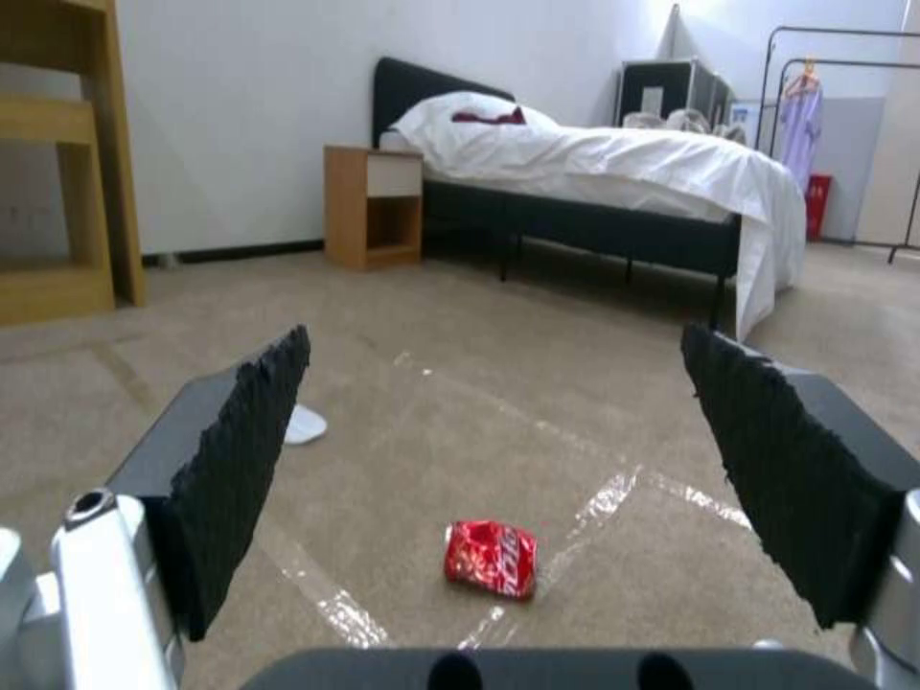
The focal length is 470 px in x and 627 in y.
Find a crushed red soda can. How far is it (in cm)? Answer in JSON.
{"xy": [490, 554], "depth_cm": 66.9}
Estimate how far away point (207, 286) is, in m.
1.863
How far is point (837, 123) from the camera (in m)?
4.950
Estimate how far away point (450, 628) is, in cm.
59.6
